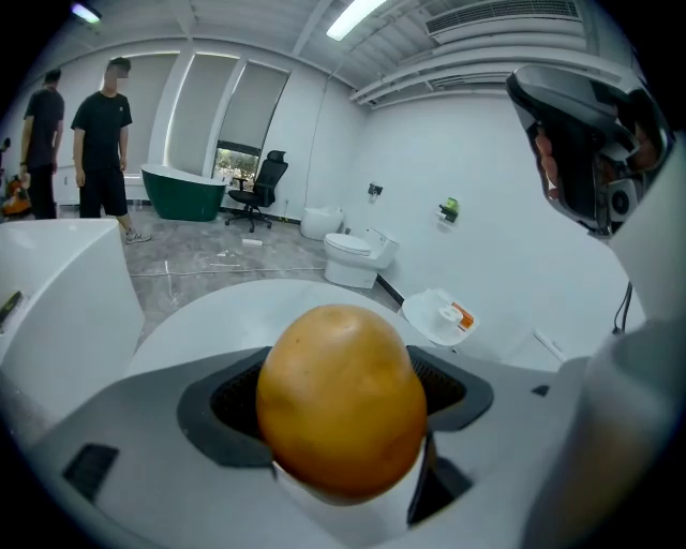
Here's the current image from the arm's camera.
Subtracting the depth of pixel x=385, y=247 from that of pixel x=286, y=171 gives 0.85 m.
Subtracting the depth of pixel x=274, y=293 from that of pixel x=338, y=279 gives 1.34 m.
Subtracting the depth of pixel x=489, y=248 from that of pixel x=251, y=217 gives 1.06 m.
The estimated depth of pixel x=283, y=238 from the camera is 2.18 m.
